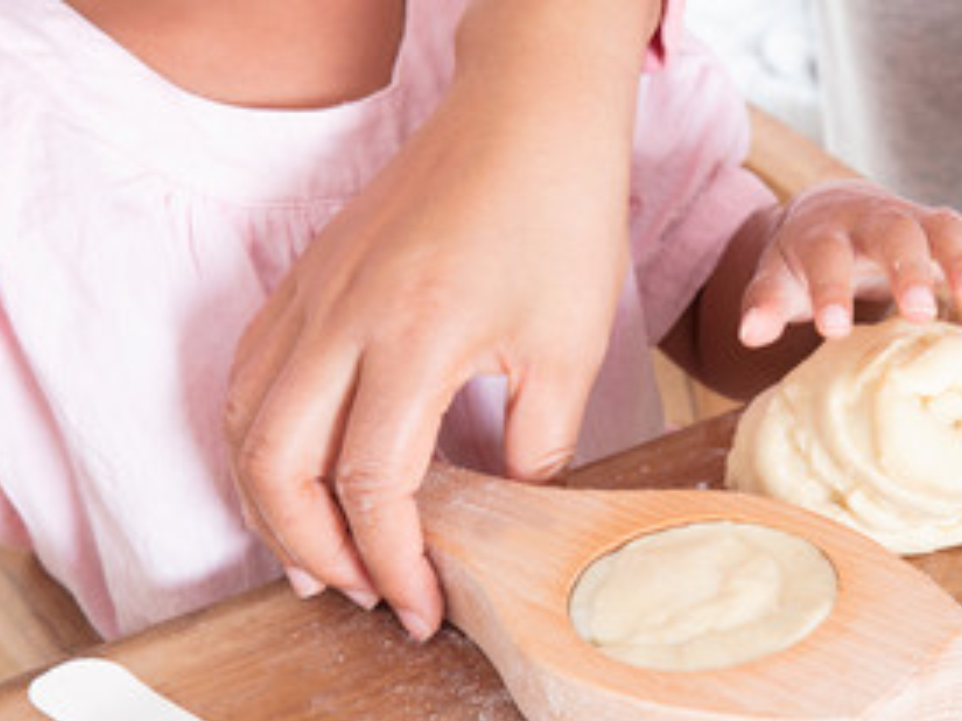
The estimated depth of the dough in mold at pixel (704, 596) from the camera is 36.3 inches.
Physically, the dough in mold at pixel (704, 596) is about 3.5 inches in length.
